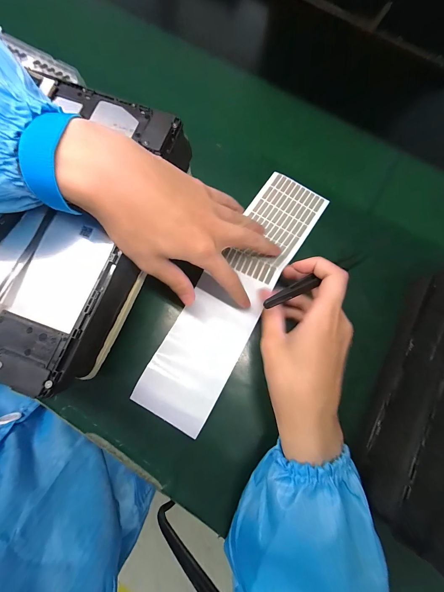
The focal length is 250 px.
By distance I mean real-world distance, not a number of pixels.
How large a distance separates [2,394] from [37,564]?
17.8 cm

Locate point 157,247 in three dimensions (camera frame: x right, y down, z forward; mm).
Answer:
(-47, -35, 181)

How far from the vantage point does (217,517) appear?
9.42 inches

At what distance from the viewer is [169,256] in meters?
0.190

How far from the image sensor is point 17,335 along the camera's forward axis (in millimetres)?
172

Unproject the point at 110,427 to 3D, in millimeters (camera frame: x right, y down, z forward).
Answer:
(-117, 137, 262)

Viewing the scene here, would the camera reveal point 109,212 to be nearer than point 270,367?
Yes

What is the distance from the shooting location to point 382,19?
390 millimetres

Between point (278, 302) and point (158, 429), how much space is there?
0.182 meters

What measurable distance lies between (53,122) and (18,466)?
0.901 ft

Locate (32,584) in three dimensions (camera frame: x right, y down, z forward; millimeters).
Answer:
(-127, 193, 168)

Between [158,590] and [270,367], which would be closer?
[270,367]

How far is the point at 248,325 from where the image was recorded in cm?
27.3

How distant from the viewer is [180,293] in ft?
0.760

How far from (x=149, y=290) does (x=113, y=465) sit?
0.935 feet

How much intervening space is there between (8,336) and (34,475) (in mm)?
139

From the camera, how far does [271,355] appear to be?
0.214 metres

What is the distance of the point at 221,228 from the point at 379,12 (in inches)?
19.18

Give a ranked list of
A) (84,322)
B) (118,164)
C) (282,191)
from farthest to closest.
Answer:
(282,191) > (84,322) > (118,164)

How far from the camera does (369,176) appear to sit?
1.147 feet

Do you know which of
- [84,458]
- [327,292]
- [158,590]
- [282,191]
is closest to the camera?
[327,292]

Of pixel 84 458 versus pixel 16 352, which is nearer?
pixel 16 352

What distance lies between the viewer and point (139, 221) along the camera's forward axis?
6.52 inches
